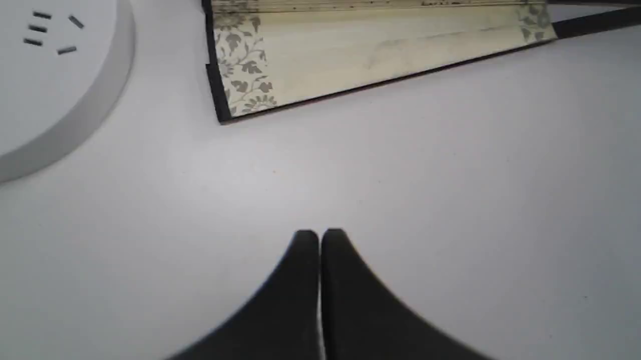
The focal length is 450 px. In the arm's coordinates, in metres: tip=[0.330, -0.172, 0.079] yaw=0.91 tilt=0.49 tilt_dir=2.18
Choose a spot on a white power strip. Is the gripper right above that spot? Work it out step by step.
White power strip: pixel (67, 38)
Where the gripper would land: (283, 237)
Offset right in the picture ≈ -0.096 m
Offset up in the picture ≈ 0.088 m
Picture right, in the arm's axes = (cos(yaw), sin(yaw)) = (cos(0.91), sin(0.91)) = (0.614, 0.790)
Picture up, in the arm's axes = (-sin(yaw), cos(yaw)) = (-0.790, 0.614)
Move = offset right × picture right + offset up × picture up = -0.096 × (0.614, 0.790) + 0.088 × (-0.790, 0.614) = (-0.128, -0.022) m
Goal = tip + move = (0.330, -0.172) + (-0.128, -0.022) = (0.202, -0.194) m
Distance to move = √((-0.128)² + (-0.022)²) = 0.130 m
Lined up (within 0.02 m)? 0.130 ≥ 0.02, so no
